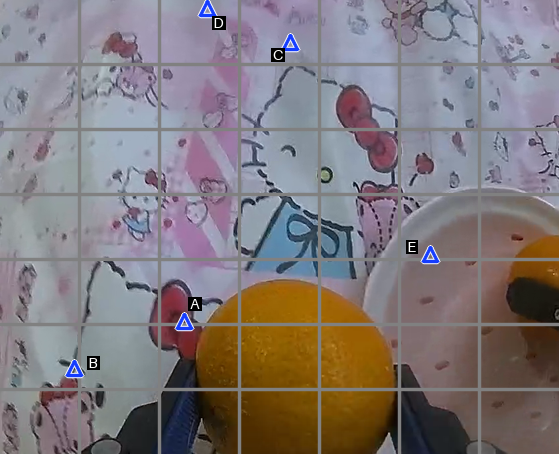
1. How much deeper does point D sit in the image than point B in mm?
91 mm
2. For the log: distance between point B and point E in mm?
184 mm
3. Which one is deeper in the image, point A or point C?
point C
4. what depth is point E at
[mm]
206 mm
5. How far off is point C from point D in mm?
62 mm
